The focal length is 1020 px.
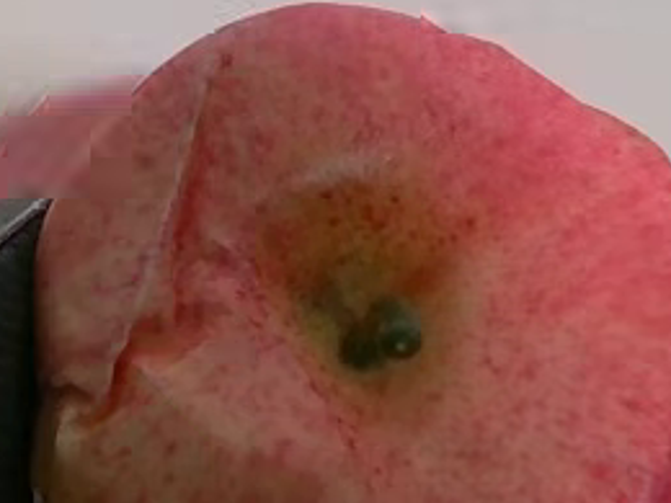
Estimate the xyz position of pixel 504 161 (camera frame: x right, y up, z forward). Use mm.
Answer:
(13, 7, 82)

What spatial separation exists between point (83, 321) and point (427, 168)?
0.029m

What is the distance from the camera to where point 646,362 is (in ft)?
0.254

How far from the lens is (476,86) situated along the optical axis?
8.4cm

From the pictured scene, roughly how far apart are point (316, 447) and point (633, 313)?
2.6 cm

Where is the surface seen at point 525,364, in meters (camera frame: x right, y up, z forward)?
(0.013, -0.008, 0.076)

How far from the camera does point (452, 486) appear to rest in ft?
0.232

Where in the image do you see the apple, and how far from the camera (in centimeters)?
(378,390), 7.6 centimeters

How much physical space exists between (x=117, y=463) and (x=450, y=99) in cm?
3.8

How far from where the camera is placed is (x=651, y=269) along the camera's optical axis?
8.1 cm

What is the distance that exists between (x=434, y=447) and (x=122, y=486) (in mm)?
22

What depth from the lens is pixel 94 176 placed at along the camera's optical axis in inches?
3.25

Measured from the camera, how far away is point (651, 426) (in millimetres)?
75

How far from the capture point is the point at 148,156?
0.080 metres

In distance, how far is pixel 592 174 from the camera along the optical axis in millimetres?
84
